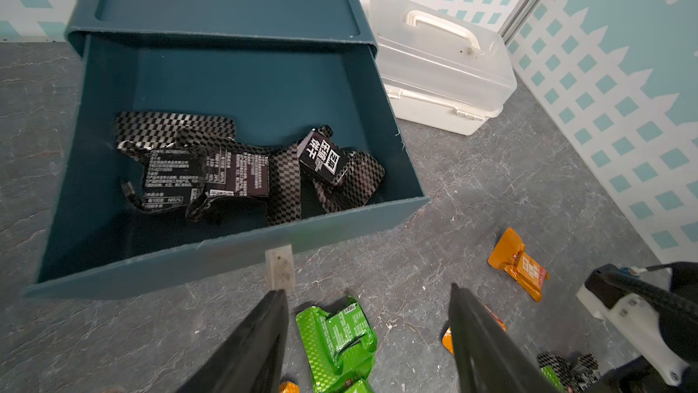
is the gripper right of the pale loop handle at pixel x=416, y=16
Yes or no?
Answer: No
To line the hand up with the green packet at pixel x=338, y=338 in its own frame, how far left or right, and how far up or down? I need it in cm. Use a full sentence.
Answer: In the gripper's frame, pointing the fingers straight at the green packet at pixel x=338, y=338 calls for a shift of 2.8 centimetres to the left and 19.9 centimetres down.
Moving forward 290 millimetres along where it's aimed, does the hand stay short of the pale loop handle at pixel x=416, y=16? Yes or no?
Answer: Yes
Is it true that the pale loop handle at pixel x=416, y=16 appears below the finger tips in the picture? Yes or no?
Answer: No.
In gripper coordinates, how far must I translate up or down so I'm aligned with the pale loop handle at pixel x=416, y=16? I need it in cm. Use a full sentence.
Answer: The up/down offset of the pale loop handle at pixel x=416, y=16 from the tool axis, in the tool frame, is 9.3 centimetres up.
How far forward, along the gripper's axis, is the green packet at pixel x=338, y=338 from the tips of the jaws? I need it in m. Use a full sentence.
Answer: The axial distance from the jaws to the green packet at pixel x=338, y=338 is 0.107 metres.
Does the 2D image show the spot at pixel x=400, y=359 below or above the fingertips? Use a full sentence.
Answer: The spot at pixel x=400, y=359 appears below the fingertips in the 2D image.
